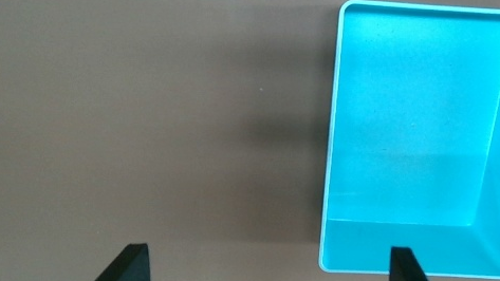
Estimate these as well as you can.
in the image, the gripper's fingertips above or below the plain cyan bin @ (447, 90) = below
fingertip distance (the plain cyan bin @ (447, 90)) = 16.8 inches
